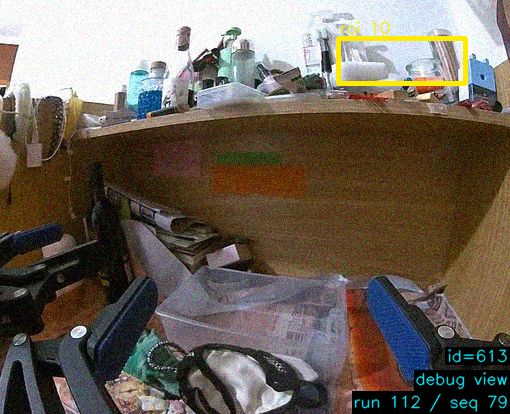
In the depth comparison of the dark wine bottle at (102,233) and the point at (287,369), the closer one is the point at (287,369).
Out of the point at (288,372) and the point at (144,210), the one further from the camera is the point at (144,210).
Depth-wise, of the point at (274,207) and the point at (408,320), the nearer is the point at (408,320).
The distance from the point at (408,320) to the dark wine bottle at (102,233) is 48.6 cm.
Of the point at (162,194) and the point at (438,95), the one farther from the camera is the point at (162,194).
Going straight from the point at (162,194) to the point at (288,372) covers 52.8 cm.
